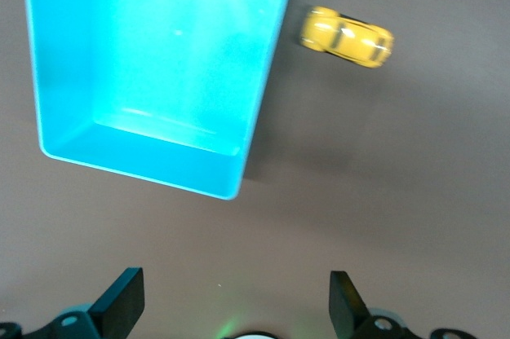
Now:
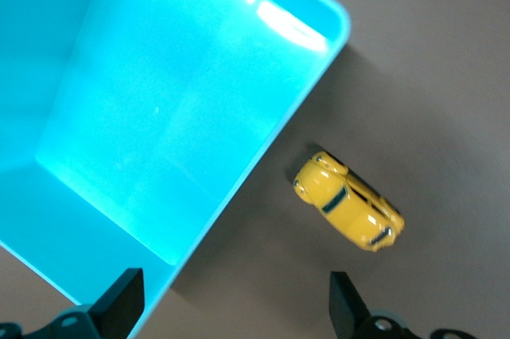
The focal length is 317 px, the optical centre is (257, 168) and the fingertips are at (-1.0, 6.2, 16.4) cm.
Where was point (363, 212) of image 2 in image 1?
[359, 39]
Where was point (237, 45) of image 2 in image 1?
out of view
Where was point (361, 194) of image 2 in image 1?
[354, 22]
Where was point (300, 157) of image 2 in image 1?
[300, 20]
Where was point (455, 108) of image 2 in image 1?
out of view
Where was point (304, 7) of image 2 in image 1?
out of view
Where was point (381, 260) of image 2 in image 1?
[385, 74]
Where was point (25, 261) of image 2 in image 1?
[133, 175]
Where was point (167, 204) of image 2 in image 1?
[214, 107]
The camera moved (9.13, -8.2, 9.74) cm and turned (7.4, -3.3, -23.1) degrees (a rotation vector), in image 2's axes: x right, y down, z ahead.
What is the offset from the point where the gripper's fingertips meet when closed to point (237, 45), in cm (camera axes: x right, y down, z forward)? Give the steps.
In image 1: out of view, so can't triangulate
Depth ~ 28.6 cm
Right of the camera = (x - centre x) * depth / focal length = (237 - 257) * 28.6 / 317 = -1.8 cm
Down from the camera = (y - centre y) * depth / focal length = (45 - 168) * 28.6 / 317 = -11.1 cm
From the fingertips = (right, down, depth) - fingertips = (-1.8, -11.1, 28.6) - (-1.0, 6.2, 16.4) = (-0.8, -17.3, 12.2) cm
Is that point where the fingertips would close? no
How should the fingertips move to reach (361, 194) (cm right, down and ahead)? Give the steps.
In image 1: (354, 22)
Lens distortion: small
Corrected for the turn = (354, 22) rotated by (-7.4, 3.3, 23.1) degrees = (411, 117)
Shift in y = 117 - 194 = -77 px
Pixels from centre = 117 - 168 = -51 px
Depth = (focal length * move down - pixels from centre * move ahead) / shift = (317 * (-8.2) - (-51) * 9.74) / (-77) = (-2599.4 - (-496.74)) / (-77) = -2102.66 / (-77) = 27.3 cm
Right of the camera = (x - centre x) * depth / focal length = (361 - 257) * 27.3 / 317 = 9.0 cm
Down from the camera = (y - centre y) * depth / focal length = (194 - 168) * 27.3 / 317 = 2.2 cm
From the fingertips = (right, down, depth) - fingertips = (9.0, 2.2, 27.3) - (-1.0, 6.2, 16.4) = (10.0, -4.0, 10.9) cm
Is that point where the fingertips would close? no
